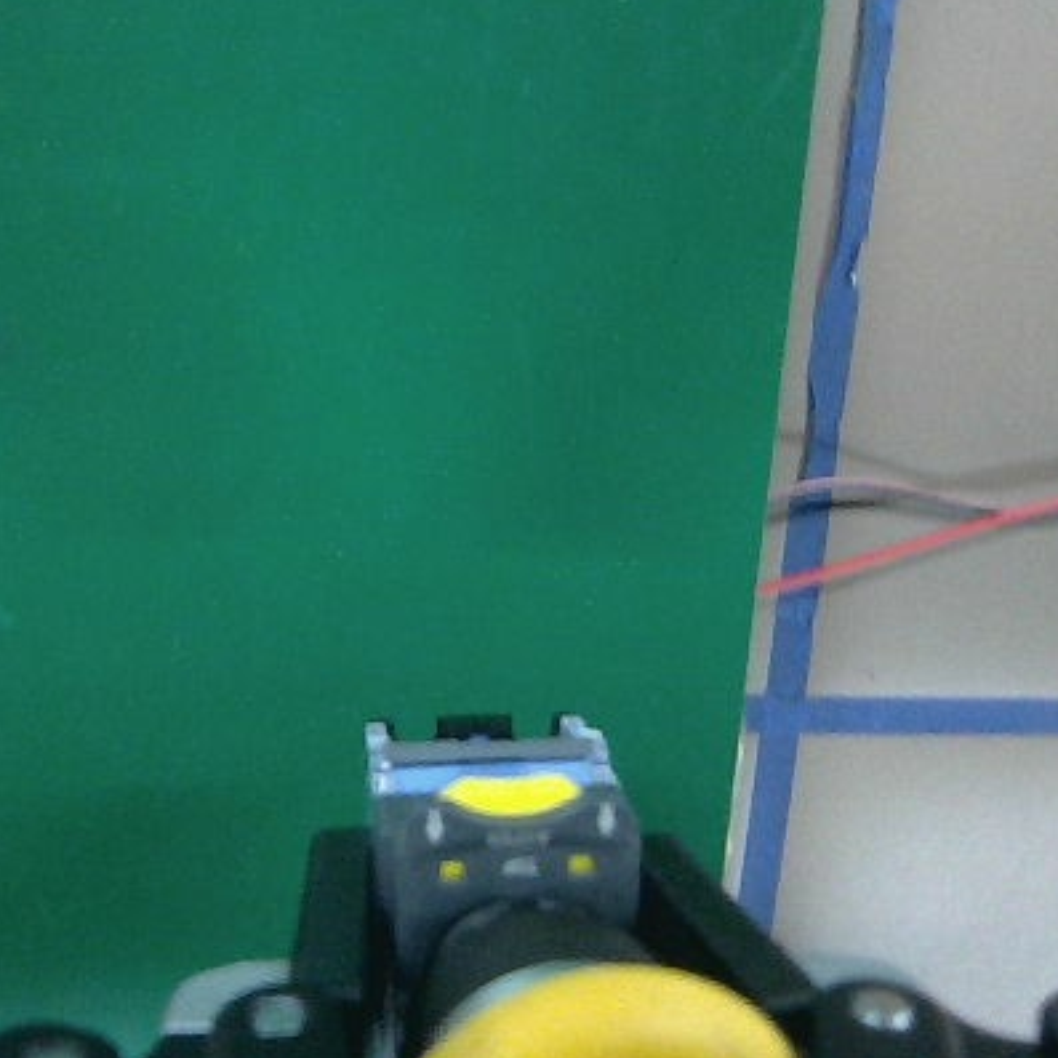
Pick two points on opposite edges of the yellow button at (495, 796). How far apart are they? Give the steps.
True size: about 1.6 cm
Edge pixels: (441, 798), (579, 793)
Size in pixels = sqrt((579 - 441)^2 + (798 - 793)^2) = 138 px
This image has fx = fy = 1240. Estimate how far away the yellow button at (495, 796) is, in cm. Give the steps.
Depth = focal length * true size / size in pixels = 1240 * 1.6 / 138 = 14.4 cm
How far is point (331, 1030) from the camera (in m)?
0.11
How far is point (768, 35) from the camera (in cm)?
21.3
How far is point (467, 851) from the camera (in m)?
0.14
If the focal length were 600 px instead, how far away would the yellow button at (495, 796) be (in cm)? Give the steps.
Depth = focal length * true size / size in pixels = 600 * 1.6 / 138 = 7.0 cm
